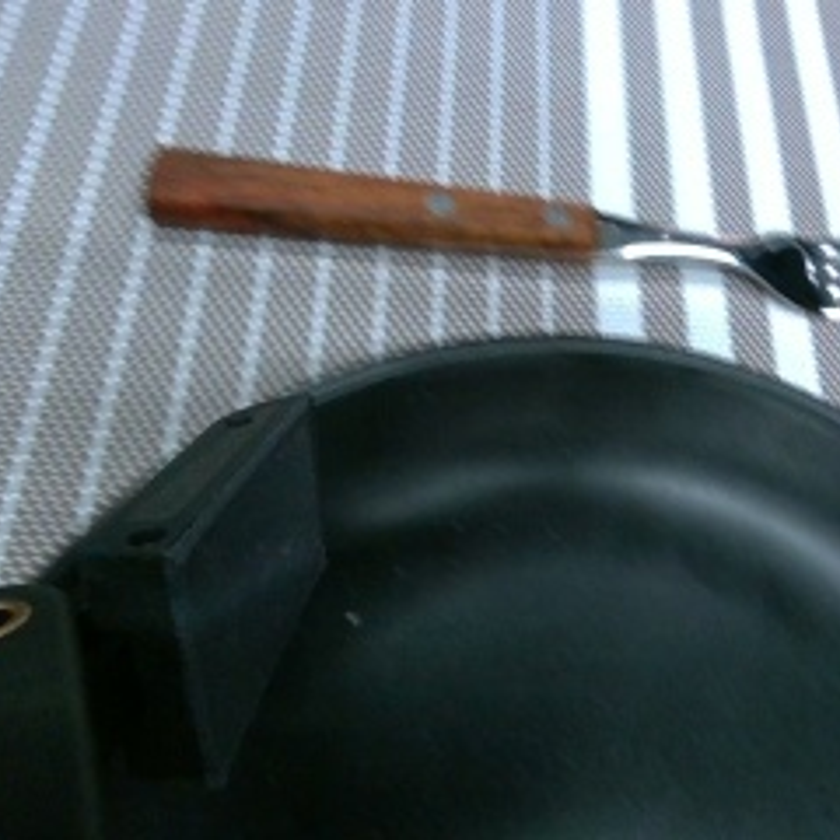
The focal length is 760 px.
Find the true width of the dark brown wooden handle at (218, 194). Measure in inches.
0.5
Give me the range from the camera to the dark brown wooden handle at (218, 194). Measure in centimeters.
16.0
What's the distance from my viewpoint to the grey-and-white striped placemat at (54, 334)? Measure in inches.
5.9
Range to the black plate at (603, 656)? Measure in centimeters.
14.3
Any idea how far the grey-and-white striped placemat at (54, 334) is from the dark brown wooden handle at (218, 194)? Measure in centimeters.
4.3
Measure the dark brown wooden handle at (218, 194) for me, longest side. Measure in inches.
3.8
